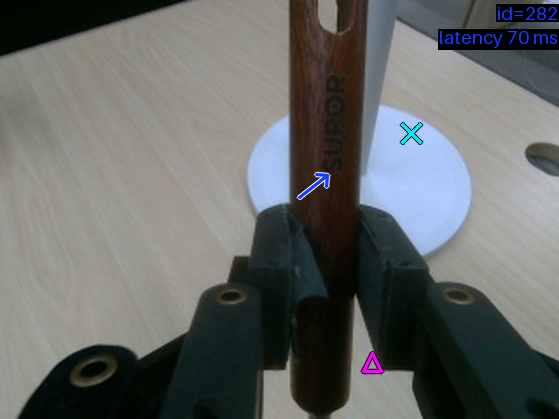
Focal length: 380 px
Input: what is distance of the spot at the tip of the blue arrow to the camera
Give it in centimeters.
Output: roughly 8.7 cm
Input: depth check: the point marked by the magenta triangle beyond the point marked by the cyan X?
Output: no
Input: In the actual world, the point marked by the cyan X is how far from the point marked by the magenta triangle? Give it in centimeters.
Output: roughly 23.4 cm
